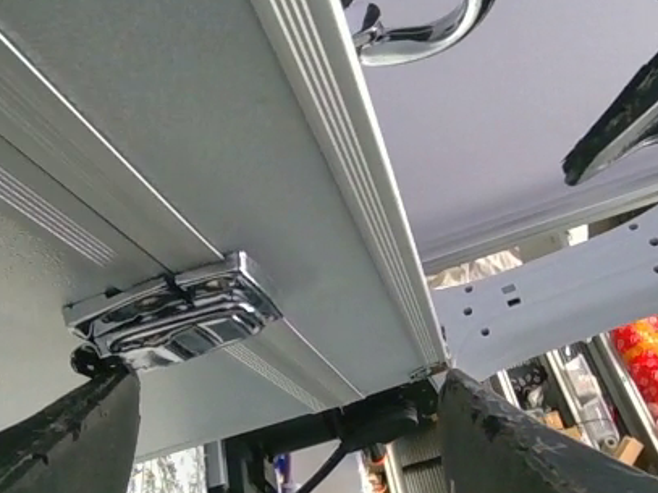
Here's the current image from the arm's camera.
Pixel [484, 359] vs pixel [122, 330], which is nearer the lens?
Pixel [122, 330]
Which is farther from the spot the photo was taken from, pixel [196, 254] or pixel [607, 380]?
Pixel [607, 380]
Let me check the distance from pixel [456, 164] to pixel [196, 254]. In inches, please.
27.7 inches
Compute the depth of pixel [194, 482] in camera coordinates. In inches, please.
15.7 inches
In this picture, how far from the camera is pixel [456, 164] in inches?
31.5 inches
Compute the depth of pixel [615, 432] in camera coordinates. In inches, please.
145.2 inches
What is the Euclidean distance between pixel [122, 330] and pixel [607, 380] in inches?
162.6 inches
